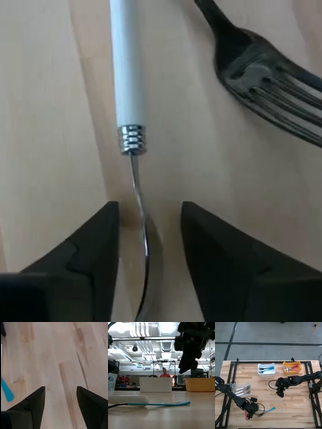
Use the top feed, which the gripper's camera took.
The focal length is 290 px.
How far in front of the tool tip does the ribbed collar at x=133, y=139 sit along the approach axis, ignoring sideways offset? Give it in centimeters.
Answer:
I'd say 0.6 cm.
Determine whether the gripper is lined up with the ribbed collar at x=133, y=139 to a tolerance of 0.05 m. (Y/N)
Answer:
Y
